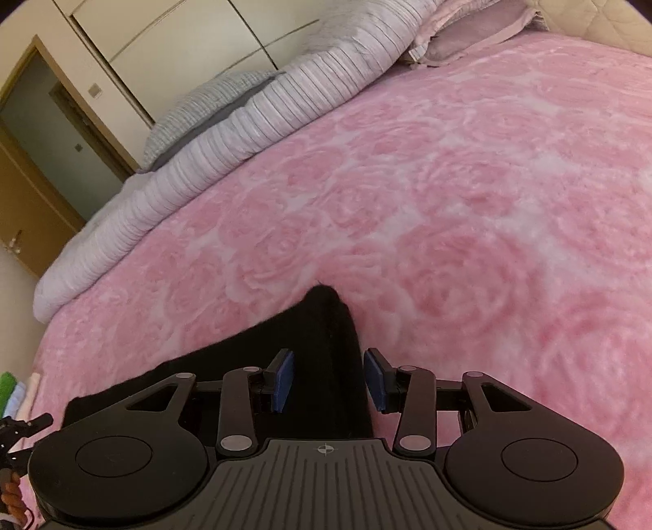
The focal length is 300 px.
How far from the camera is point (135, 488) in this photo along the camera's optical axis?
0.04 meters

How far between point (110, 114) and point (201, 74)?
2.352 ft

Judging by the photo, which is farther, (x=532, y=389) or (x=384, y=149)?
(x=384, y=149)

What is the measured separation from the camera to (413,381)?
0.09m

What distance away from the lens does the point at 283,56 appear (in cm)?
159.1

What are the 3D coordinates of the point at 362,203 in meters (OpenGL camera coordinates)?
(0.039, 0.084, -0.318)

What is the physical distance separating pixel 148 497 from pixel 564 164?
339mm

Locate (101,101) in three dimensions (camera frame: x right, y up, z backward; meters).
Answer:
(-1.562, 1.262, -1.402)

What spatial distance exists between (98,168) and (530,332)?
3.94 meters

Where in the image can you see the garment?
(326,326)

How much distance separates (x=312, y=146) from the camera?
0.49 meters

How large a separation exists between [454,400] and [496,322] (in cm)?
10.0

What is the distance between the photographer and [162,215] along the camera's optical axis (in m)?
0.64

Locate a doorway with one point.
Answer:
(49, 135)

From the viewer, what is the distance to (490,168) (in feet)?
0.82

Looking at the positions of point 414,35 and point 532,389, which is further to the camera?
point 414,35

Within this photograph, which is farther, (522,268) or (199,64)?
(199,64)

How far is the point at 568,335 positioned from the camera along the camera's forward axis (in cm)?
13.0

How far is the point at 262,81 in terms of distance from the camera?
0.63m
